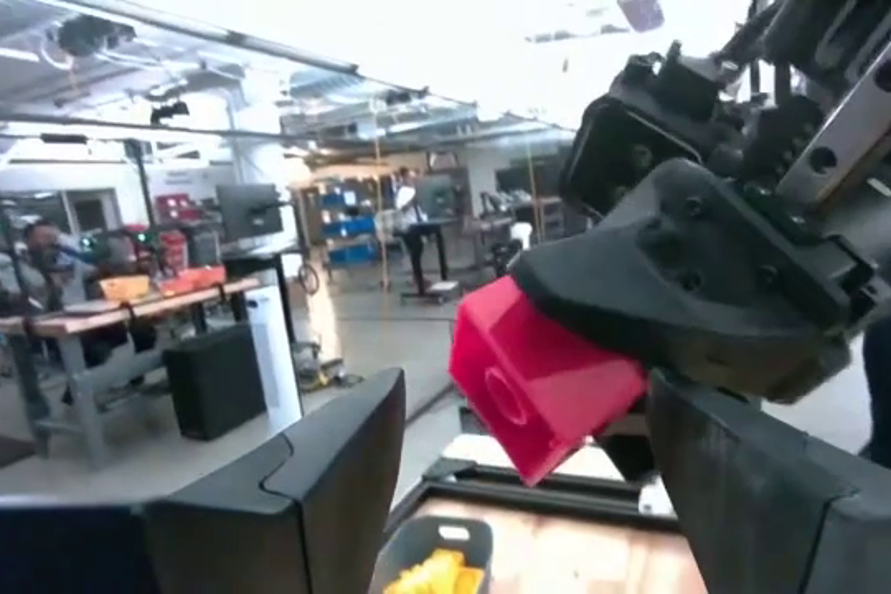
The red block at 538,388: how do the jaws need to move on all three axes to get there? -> For the tool tip to get to the red block at 538,388, move it 0.1 centimeters right, 0.2 centimeters up and 0.1 centimeters back.
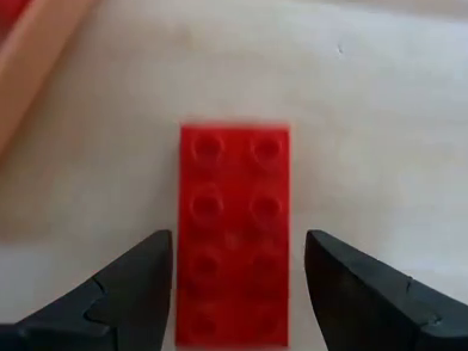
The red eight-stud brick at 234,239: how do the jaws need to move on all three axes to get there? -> For the tool tip to get to the red eight-stud brick at 234,239, move it 0.2 centimeters left, 0.1 centimeters up and 0.5 centimeters forward.
